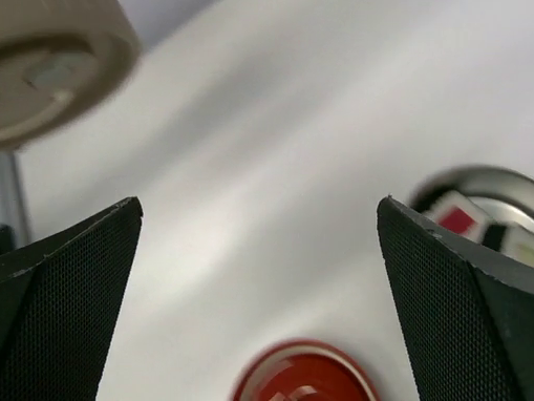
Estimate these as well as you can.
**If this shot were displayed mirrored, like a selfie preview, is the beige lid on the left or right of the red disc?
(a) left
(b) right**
(b) right

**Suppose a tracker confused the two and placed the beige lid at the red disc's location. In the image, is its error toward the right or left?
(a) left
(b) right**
(b) right

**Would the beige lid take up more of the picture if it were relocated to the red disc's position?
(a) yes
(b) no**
(b) no

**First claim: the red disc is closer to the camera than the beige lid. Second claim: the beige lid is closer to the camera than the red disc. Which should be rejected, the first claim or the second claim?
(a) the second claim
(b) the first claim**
(b) the first claim

